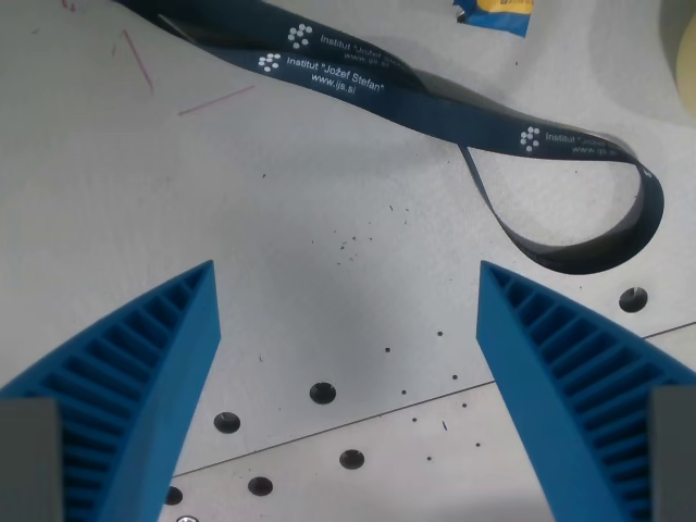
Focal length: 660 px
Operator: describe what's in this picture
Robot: two blue ribbed gripper fingers reach over a grey surface with holes in it, where a dark printed lanyard lies near a blue and yellow item at the top edge.
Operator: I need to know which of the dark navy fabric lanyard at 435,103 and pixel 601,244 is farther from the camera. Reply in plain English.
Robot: Probably pixel 601,244.
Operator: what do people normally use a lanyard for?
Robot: wearing a badge or keys around the neck
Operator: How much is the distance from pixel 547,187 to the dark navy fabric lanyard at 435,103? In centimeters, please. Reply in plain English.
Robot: About 9.2 cm, straight-line.
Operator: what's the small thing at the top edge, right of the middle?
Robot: it's something blue and yellow that looks like a wrapper, partly cut off by the edge.
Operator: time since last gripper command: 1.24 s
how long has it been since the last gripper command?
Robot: 1.24 s
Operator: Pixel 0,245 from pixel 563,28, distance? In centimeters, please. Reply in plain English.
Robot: roughly 34.4 cm
